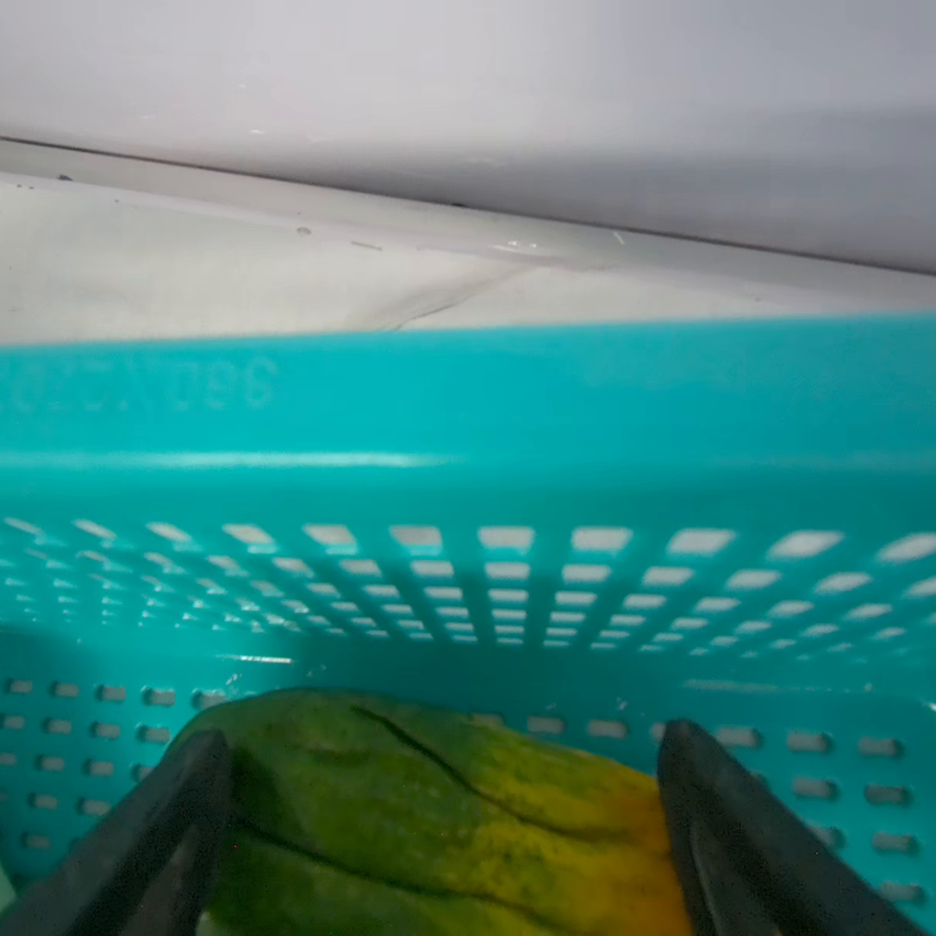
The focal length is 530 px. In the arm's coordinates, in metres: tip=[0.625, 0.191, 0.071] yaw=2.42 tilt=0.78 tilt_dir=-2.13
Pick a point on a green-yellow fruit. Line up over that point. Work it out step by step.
Green-yellow fruit: at (427, 810)
Spot straight below the gripper: (436, 745)
Offset right in the image ≈ -0.001 m
Offset up in the image ≈ -0.009 m
Image right, in the arm's axes = (cos(yaw), sin(yaw)) = (cos(2.42), sin(2.42)) = (-0.751, 0.661)
Image up, in the arm's axes = (-sin(yaw), cos(yaw)) = (-0.661, -0.751)
Move = offset right × image right + offset up × image up = -0.001 × (-0.751, 0.661) + (-0.009) × (-0.661, -0.751) = (0.007, 0.006) m
Goal = tip + move = (0.625, 0.191) + (0.007, 0.006) = (0.632, 0.197) m
Distance to move = √(0.007² + 0.006²) = 0.009 m
Already lined up (within 0.02 m)? 0.009 < 0.02, so yes
